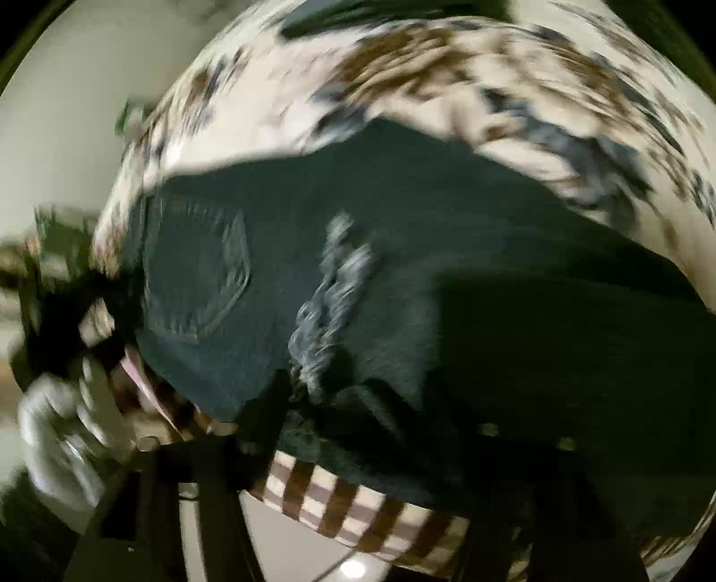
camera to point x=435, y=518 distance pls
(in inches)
4.7 inches

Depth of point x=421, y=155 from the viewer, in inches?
5.9 inches

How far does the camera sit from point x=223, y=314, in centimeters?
17.5 centimeters

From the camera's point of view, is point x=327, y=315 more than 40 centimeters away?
no

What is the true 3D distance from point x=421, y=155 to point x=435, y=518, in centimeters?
22.2 centimeters

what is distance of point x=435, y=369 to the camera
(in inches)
5.0 inches

